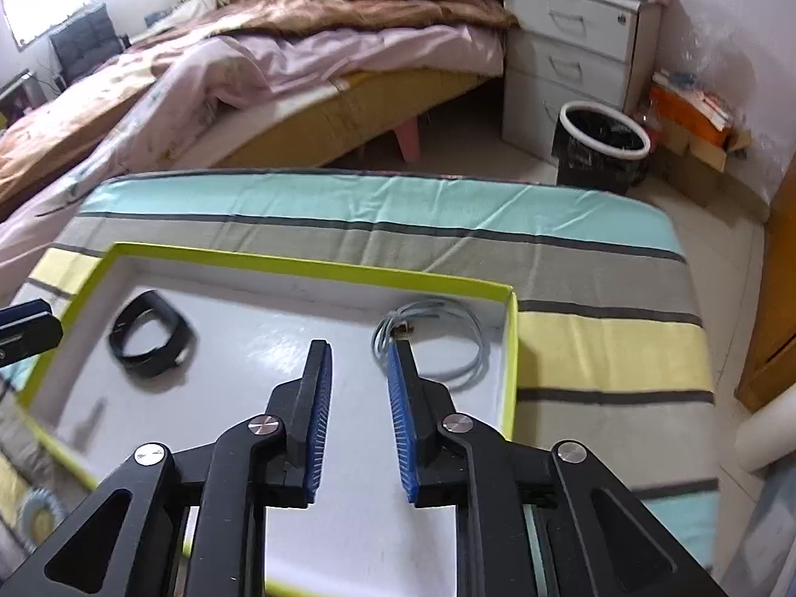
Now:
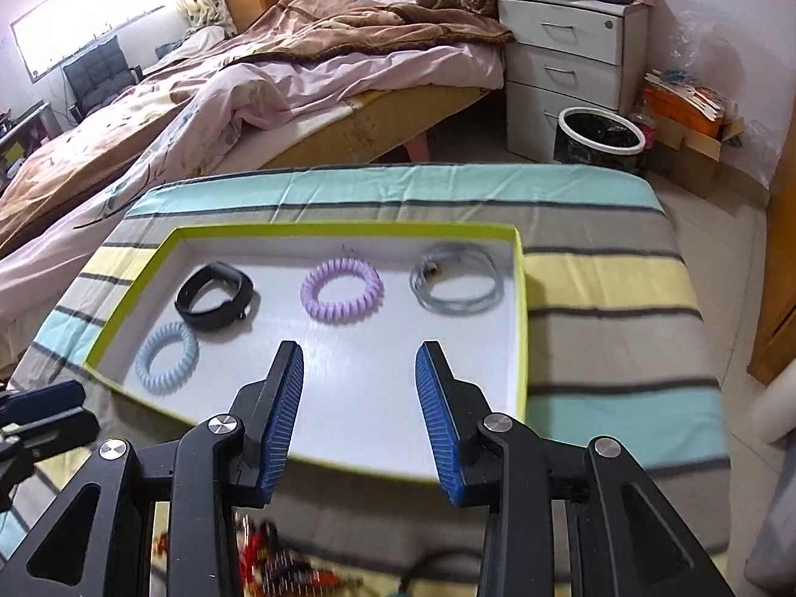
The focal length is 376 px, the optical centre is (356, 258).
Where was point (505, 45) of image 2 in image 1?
[507, 31]
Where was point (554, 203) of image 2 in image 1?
[560, 240]
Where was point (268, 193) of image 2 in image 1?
[221, 199]
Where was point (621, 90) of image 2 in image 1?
[628, 88]
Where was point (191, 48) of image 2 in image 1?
[181, 17]
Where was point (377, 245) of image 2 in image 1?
[335, 290]
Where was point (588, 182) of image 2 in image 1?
[601, 214]
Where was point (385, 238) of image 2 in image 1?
[345, 283]
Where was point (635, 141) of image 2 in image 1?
[639, 145]
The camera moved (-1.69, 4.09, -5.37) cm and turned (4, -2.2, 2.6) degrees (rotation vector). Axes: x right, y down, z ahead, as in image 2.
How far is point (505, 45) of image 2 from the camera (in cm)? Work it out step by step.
In image 1: (507, 31)
Lens distortion: too large to triangulate
Estimated depth ≈ 95.0 cm
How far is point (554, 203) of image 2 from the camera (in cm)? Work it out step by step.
In image 1: (560, 240)
Lens distortion: too large to triangulate
Estimated depth ≈ 26.7 cm
